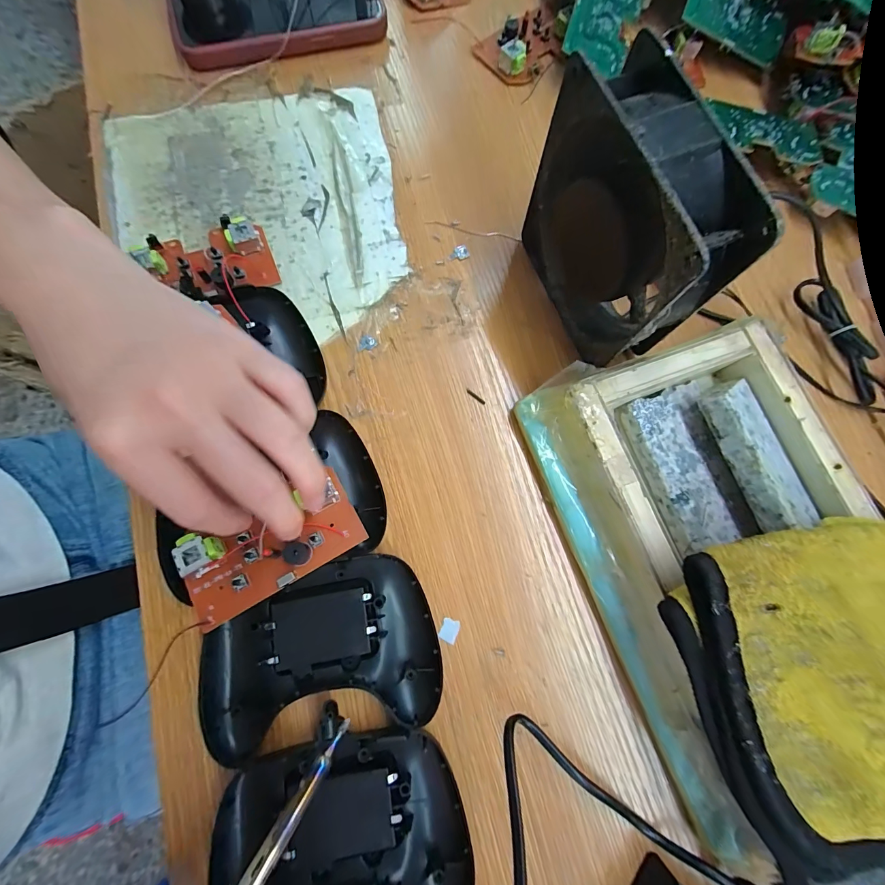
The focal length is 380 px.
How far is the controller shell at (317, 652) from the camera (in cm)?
21.2
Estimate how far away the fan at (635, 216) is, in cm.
21.3
